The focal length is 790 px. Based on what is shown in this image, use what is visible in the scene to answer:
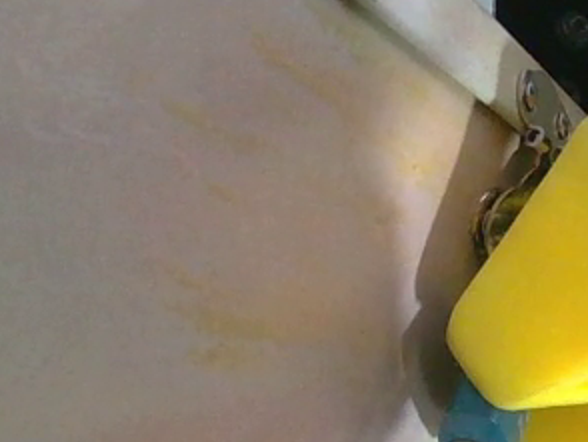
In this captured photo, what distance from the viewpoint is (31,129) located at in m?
0.08

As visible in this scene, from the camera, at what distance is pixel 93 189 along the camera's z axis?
83mm

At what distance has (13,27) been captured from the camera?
0.08 m

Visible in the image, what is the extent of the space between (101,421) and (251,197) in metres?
0.03

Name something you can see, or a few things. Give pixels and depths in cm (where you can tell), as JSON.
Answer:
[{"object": "small silver clasp", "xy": [519, 181]}, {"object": "pink floral box", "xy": [91, 191], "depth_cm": 8.3}]

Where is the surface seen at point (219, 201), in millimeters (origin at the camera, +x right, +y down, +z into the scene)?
(-8, -2, 94)

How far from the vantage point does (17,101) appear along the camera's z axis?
7.7 cm

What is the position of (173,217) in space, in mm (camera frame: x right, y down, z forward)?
(-13, 0, 90)

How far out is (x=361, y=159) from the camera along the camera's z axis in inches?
4.34

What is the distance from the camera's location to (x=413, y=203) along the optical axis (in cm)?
11.9

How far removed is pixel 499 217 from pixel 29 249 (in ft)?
0.27

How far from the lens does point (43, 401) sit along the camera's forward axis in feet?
0.26

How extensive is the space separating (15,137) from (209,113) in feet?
0.07

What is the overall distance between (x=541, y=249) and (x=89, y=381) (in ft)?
0.20

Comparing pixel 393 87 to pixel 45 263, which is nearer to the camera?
pixel 45 263

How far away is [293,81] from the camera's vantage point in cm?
10.0

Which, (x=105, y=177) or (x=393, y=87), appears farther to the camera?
(x=393, y=87)
